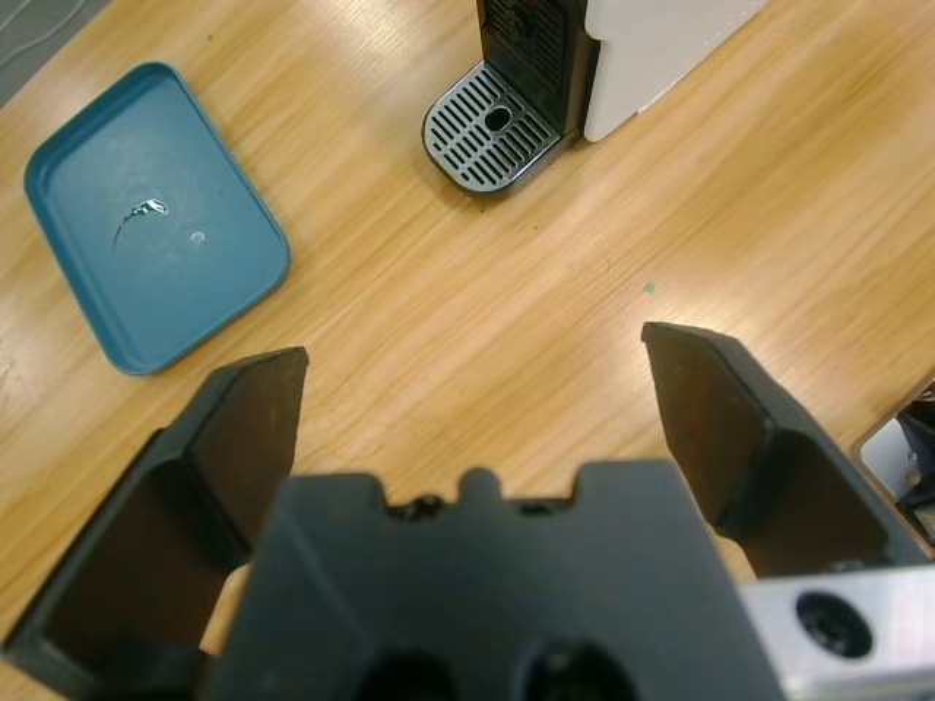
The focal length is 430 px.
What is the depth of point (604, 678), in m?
0.040
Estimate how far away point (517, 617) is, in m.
0.043
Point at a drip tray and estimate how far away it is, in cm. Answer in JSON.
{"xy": [485, 135], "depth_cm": 30.5}
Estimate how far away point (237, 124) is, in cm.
35.5
